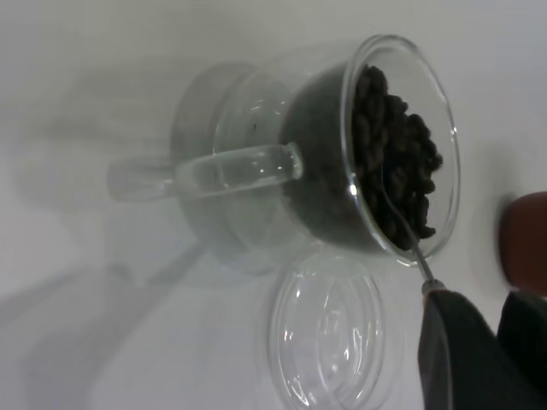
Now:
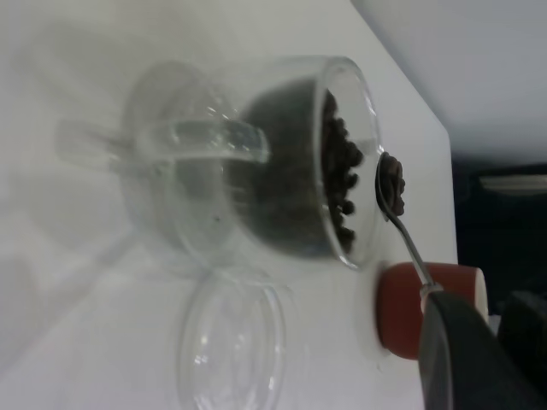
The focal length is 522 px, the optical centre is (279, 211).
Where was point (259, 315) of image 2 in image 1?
[352, 292]
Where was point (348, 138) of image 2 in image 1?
[408, 112]
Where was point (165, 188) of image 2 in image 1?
[223, 199]
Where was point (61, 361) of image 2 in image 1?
[150, 379]
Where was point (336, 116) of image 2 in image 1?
[387, 93]
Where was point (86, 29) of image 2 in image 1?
[119, 66]
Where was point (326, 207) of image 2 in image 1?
[369, 212]
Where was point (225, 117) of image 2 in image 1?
[283, 104]
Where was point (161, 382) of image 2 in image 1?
[253, 376]
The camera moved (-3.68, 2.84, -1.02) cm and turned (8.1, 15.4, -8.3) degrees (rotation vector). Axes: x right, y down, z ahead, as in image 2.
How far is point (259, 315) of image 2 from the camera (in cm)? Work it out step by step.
Same point in image 1: (352, 292)
Lens distortion: small
Without the rotation = (352, 292) rotated by (-8.1, -15.4, 8.3) degrees = (193, 370)
Shift in x = 193 - 259 = -66 px
Pixels from centre = 193 - 279 = -86 px
Depth = (focal length · move right - pixels from centre · move ahead) / shift = (522 · (-3.68) - (-86) · (-1.02)) / (-66) = (-1920.96 - 87.72) / (-66) = -2008.68 / (-66) = 30.4 cm
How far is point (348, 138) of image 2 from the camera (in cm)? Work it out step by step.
Same point in image 1: (408, 112)
Lens distortion: small
Without the rotation = (408, 112) rotated by (-8.1, -15.4, 8.3) degrees = (272, 198)
Shift in x = 272 - 348 = -76 px
Pixels from centre = 272 - 279 = -7 px
Depth = (focal length · move right - pixels from centre · move ahead) / shift = (522 · (-3.68) - (-7) · (-1.02)) / (-76) = (-1920.96 - 7.14) / (-76) = -1928.1 / (-76) = 25.4 cm
